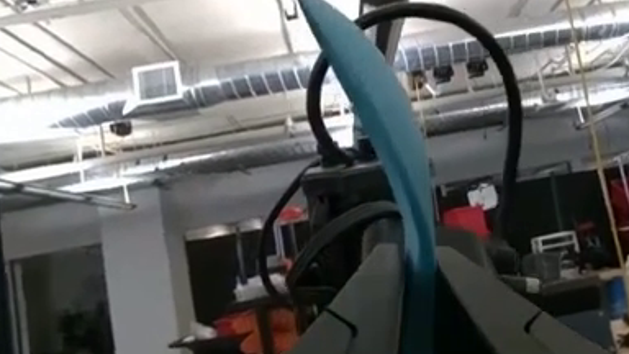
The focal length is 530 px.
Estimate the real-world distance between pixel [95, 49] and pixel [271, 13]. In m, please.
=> Roughly 1.26 m
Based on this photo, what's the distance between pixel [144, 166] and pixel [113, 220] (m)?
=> Roughly 0.70 m
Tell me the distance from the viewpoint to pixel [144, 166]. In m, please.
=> Roughly 5.11 m
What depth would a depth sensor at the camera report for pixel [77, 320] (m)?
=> Roughly 5.12 m
